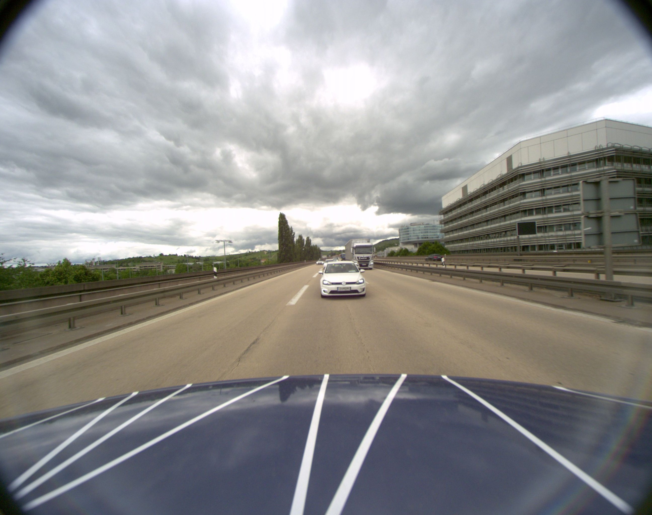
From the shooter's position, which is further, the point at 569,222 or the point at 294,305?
the point at 569,222

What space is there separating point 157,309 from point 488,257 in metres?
36.0

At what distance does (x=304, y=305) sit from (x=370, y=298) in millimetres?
2665

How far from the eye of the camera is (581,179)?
49303 mm

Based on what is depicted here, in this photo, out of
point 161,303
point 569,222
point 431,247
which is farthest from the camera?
point 431,247

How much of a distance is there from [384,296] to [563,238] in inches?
2583

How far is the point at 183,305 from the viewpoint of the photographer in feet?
28.5

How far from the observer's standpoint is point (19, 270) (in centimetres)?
2798

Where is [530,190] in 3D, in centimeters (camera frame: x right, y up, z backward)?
(4828, 1635, -5432)

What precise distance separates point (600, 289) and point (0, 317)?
45.7ft

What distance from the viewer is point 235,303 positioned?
30.1 ft

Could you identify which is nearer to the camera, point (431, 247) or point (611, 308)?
point (611, 308)

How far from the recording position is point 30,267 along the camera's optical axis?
27990mm

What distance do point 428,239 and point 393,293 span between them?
2926 inches

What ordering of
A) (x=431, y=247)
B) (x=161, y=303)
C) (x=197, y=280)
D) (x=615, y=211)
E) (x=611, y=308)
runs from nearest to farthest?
(x=611, y=308) < (x=615, y=211) < (x=161, y=303) < (x=197, y=280) < (x=431, y=247)

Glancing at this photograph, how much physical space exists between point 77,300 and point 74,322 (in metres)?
1.88

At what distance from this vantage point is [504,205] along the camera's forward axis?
204ft

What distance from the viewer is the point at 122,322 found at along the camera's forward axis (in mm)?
6502

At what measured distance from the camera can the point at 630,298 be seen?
5.14 meters

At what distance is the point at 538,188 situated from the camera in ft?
171

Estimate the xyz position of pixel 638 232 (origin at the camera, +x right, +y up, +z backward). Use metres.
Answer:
(8.51, 0.75, -6.25)

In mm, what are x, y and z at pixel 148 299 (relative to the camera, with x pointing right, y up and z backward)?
(-5745, -1271, -7365)

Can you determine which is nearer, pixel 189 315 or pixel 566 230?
pixel 189 315
